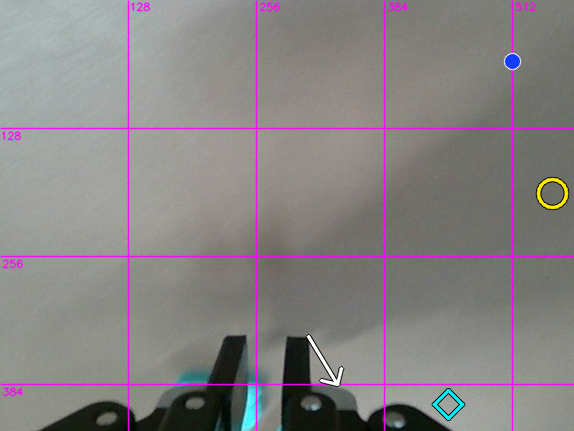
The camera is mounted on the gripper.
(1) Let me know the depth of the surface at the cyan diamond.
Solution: Close to 19.6 centimetres.
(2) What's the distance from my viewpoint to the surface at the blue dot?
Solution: Close to 14.5 centimetres.
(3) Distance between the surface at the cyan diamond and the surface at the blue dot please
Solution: It comes to 13.2 centimetres.
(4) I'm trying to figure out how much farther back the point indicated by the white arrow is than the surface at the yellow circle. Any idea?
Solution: Roughly 3.1 centimetres farther from the camera.
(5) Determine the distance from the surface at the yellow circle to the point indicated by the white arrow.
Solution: It comes to 10.5 centimetres.
